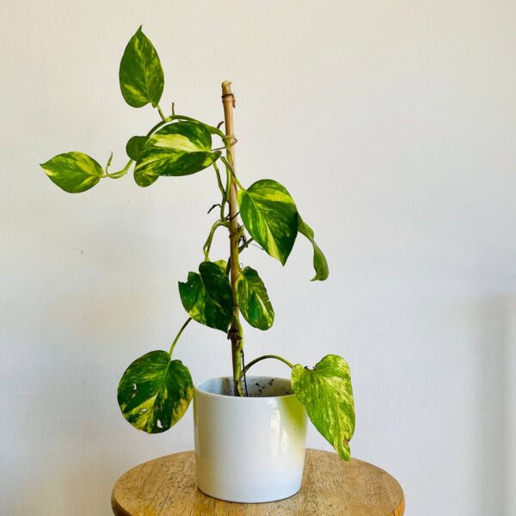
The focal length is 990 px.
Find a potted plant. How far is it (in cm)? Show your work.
Position in the image: (220, 302)
Opposite edges: (141, 30), (279, 498)
Apparent size = sqrt((279 - 141)**2 + (498 - 30)**2) = 488 px
Real size ~ 55.3 cm
Depth = focal length * real size / apparent size = 990 * 55.3 / 488 = 112.2 cm
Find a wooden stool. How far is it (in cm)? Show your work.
Position in the image: (310, 500)
Opposite edges: (113, 490), (400, 490)
Apparent size = 400 - 113 = 287 px
Real size ~ 33.5 cm
Depth = focal length * real size / apparent size = 990 * 33.5 / 287 = 115.6 cm
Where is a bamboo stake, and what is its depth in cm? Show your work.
Position in the image: (232, 236)
Opposite edges: (227, 81), (237, 393)
Apparent size = sqrt((237 - 227)**2 + (393 - 81)**2) = 312 px
Real size ~ 37.2 cm
Depth = focal length * real size / apparent size = 990 * 37.2 / 312 = 118.0 cm
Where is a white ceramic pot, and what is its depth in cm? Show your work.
Position in the image: (248, 439)
Opposite edges: (231, 378), (261, 501)
Apparent size = sqrt((261 - 231)**2 + (501 - 378)**2) = 127 px
Real size ~ 14.4 cm
Depth = focal length * real size / apparent size = 990 * 14.4 / 127 = 112.3 cm
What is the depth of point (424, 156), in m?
1.507
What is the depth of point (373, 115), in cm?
151.2
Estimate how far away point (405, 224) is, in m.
1.502
